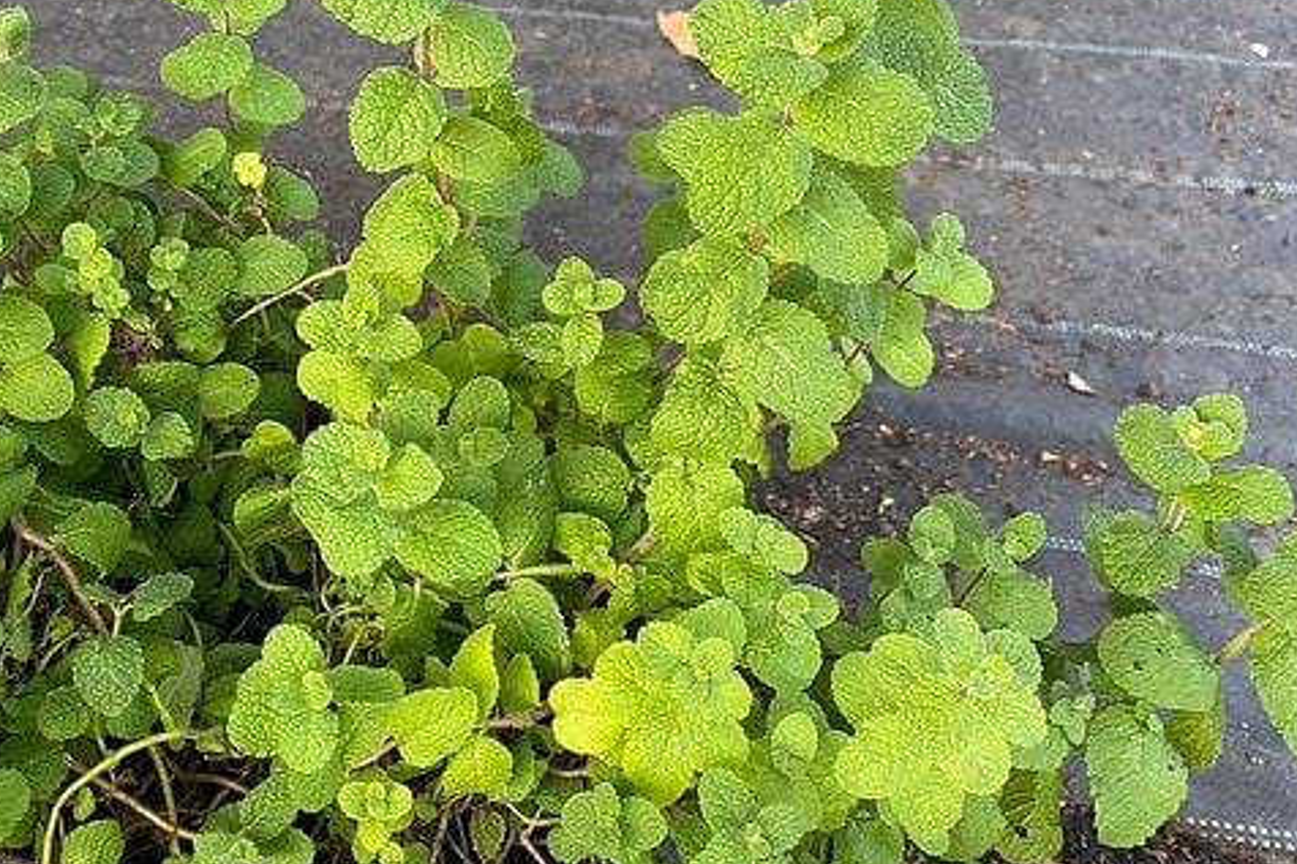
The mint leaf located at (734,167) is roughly 30 millimeters across.
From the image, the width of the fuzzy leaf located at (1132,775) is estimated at 24 millimeters.
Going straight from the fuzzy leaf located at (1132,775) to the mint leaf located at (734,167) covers 185 millimeters.
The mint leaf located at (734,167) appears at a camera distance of 510 millimeters.
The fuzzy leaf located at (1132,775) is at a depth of 555 millimeters.
